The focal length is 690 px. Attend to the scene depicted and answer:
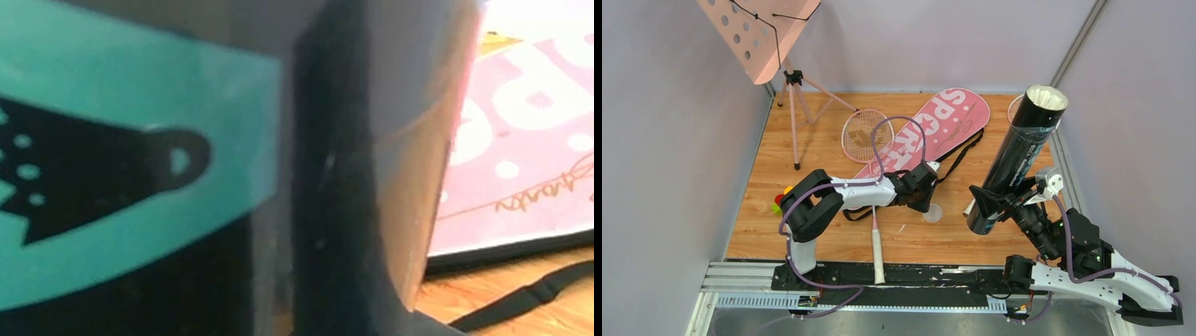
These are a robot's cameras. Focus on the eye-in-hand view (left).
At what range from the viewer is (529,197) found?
1.879 feet

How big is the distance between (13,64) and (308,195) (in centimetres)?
2.7

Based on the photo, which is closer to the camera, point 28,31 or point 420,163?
point 28,31

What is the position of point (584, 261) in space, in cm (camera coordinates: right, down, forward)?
(20.5, 6.8, 53.3)

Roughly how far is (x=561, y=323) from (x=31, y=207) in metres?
0.509

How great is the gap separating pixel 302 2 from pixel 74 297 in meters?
0.030

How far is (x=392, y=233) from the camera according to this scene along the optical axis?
0.072 m

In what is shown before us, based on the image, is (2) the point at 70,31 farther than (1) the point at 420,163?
No

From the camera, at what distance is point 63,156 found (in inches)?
1.99

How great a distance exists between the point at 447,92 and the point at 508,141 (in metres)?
0.577

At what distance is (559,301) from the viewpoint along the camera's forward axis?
0.520 metres

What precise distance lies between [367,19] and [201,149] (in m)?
0.017

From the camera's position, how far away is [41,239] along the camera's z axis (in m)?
0.053

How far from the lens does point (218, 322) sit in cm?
6.0

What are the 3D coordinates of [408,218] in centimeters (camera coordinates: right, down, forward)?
(1.1, 0.5, 7.4)

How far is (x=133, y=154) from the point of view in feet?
0.170

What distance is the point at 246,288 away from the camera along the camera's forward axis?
6.1 cm

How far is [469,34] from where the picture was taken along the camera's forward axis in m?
0.068

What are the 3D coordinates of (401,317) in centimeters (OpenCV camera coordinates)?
(1.2, 1.8, 8.3)
